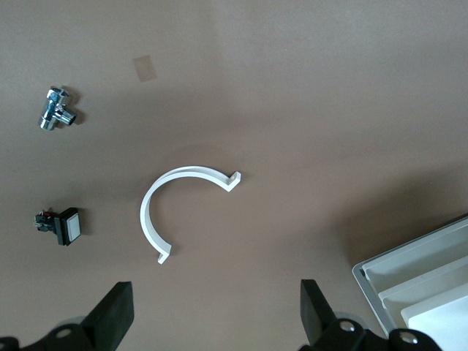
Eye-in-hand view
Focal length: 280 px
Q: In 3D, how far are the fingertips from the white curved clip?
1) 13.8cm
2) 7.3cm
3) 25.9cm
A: 3)
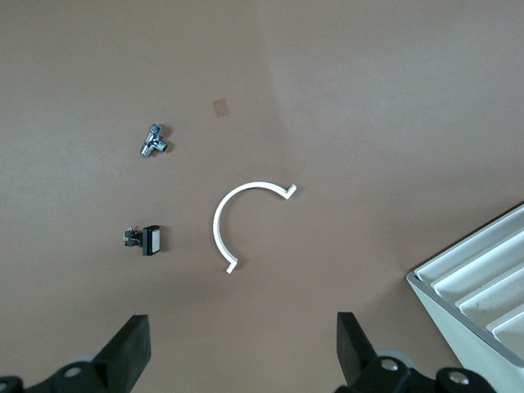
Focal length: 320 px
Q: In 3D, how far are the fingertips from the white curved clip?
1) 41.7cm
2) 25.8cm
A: 1)
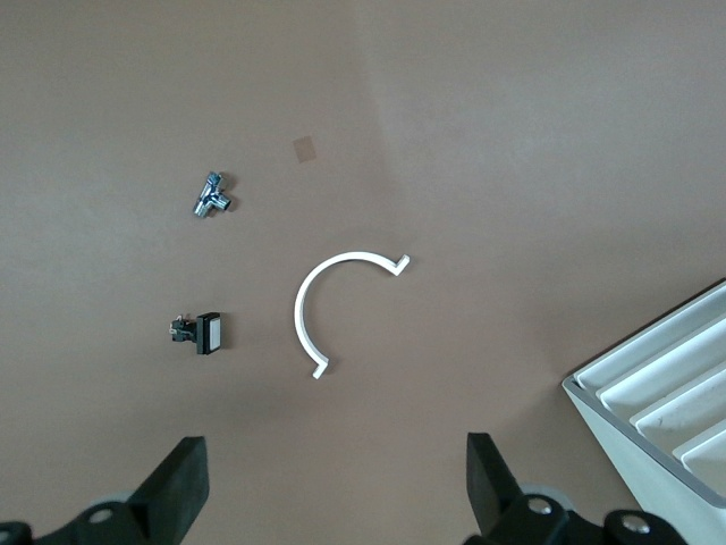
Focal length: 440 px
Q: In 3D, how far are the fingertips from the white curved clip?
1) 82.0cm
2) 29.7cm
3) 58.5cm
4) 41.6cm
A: 4)
